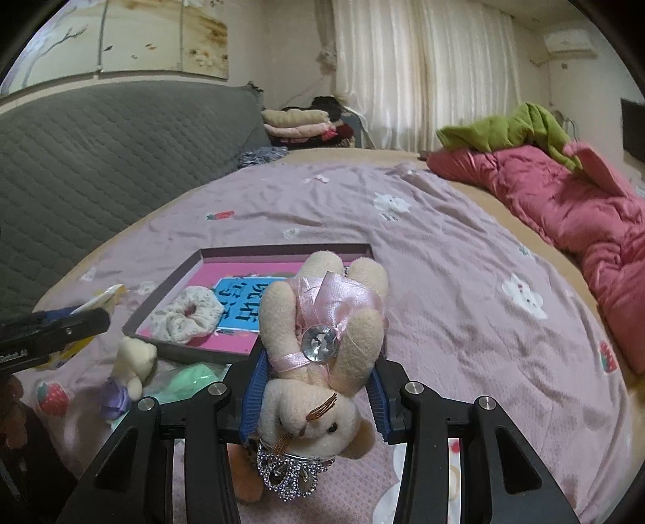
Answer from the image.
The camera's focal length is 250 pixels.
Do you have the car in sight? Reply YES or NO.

NO

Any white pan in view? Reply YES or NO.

NO

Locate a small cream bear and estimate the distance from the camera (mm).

133,358, 197 millimeters

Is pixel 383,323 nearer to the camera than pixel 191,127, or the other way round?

pixel 383,323

